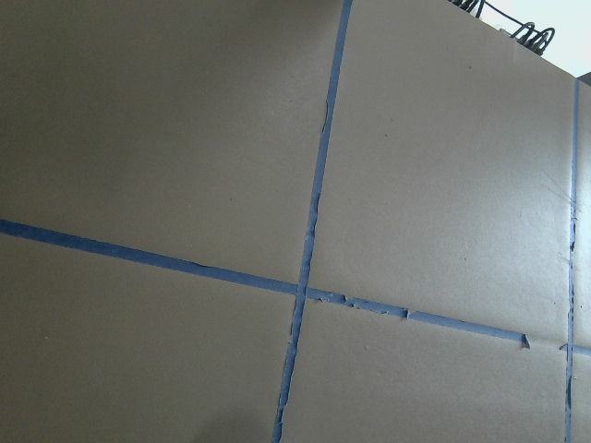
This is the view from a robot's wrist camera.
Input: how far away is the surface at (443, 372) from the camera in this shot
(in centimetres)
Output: Looks like 45.9 centimetres.
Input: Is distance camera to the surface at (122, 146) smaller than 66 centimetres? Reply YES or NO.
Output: YES.
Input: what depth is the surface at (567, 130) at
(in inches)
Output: It's 24.3 inches away.
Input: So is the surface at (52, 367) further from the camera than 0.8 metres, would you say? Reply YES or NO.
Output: NO.
